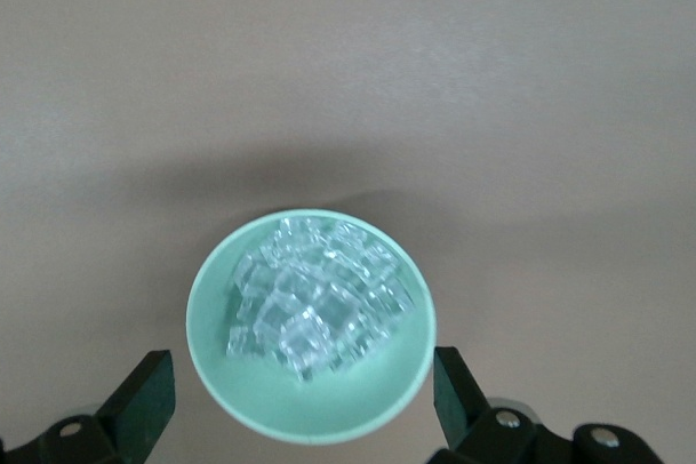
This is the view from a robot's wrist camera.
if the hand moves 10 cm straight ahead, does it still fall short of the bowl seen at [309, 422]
No
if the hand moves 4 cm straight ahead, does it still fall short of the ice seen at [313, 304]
Yes
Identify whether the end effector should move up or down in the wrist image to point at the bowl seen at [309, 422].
down
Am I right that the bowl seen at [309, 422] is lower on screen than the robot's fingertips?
Yes
